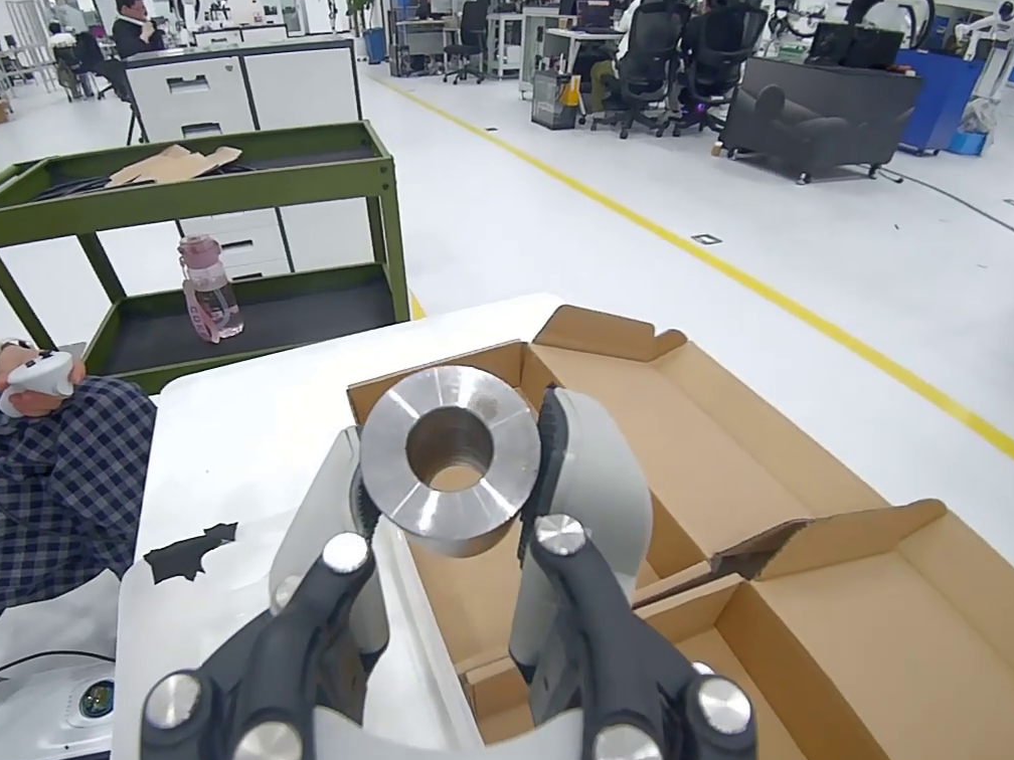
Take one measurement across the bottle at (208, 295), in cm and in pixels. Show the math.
Physical size ≈ 21.2 cm
Edge pixels: (191, 236), (222, 338)
Size in the image = √((222 − 191)² + (338 − 236)²) = 107 px
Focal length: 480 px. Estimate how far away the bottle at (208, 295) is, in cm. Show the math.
Distance = focal length × physical size ÷ size in the image = 480 × 21.2 ÷ 107 = 95.1 cm
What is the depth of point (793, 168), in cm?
296.0
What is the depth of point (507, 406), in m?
0.111
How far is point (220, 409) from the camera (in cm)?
60.0
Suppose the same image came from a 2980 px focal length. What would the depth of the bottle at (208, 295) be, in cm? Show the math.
Distance = focal length × physical size ÷ size in the image = 2980 × 21.2 ÷ 107 = 590.4 cm
